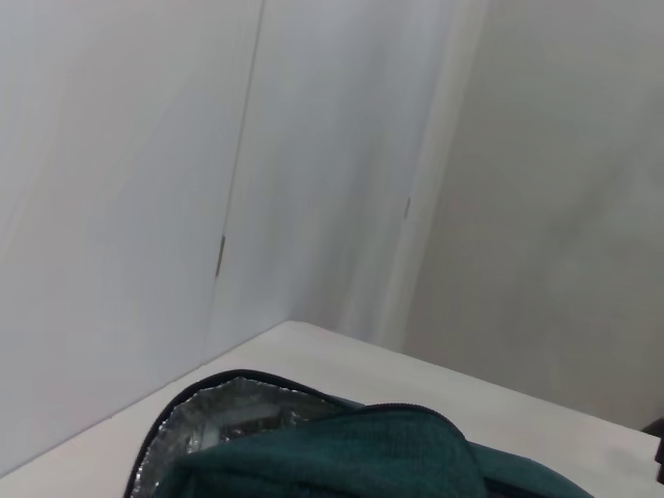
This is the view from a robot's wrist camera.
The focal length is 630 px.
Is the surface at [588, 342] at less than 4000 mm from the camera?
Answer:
Yes
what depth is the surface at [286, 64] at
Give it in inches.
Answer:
Its depth is about 24.6 in.
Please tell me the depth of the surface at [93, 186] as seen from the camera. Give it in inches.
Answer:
About 16.7 in from the camera.
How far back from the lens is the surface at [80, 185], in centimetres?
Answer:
Roughly 41.3 cm.
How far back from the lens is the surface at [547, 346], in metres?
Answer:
The surface at [547, 346] sits about 1.537 m away.
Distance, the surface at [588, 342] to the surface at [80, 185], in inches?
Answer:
Close to 53.8 in.
